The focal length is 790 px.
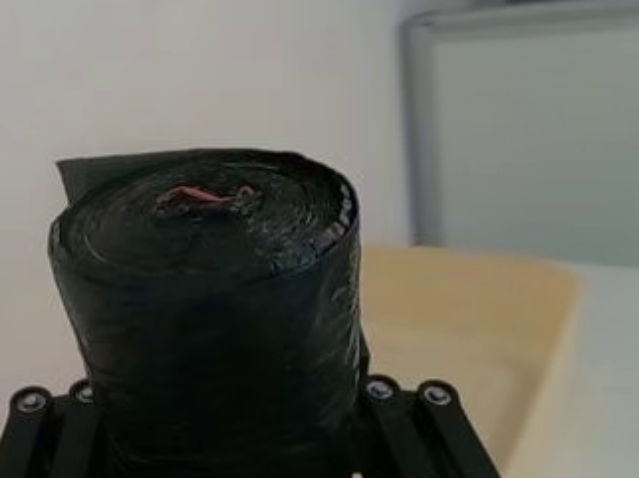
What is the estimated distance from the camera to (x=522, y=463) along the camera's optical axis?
0.441 meters

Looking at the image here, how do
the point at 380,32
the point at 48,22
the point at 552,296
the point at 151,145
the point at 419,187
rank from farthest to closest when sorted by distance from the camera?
the point at 419,187 → the point at 380,32 → the point at 552,296 → the point at 151,145 → the point at 48,22

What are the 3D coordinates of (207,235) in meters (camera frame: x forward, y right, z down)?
(0.115, -0.017, -0.001)

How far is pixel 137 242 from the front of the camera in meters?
0.114

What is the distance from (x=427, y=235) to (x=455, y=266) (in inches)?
15.06

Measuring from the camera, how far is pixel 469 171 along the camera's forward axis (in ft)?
3.162

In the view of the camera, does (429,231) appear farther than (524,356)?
Yes

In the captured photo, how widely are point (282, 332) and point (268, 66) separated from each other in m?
0.603

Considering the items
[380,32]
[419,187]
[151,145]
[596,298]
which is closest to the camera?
[151,145]

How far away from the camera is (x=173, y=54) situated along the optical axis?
0.573 m

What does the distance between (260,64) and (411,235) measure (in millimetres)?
404

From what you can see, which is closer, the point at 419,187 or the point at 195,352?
the point at 195,352

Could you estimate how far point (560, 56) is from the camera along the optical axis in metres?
0.876

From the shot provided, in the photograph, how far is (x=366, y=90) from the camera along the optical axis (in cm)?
87.1

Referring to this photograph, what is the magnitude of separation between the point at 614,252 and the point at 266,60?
0.476 metres

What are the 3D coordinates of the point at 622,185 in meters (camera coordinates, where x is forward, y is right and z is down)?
(0.895, 0.325, -0.058)

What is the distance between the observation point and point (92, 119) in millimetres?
502

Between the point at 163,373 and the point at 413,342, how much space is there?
55.1 cm

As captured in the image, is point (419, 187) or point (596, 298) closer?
point (596, 298)

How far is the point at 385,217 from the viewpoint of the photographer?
0.942 meters

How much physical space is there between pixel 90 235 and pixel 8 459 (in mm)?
47

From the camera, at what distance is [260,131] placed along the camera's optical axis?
2.257 feet

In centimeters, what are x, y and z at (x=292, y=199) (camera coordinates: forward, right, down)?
(12.5, -0.5, -0.6)
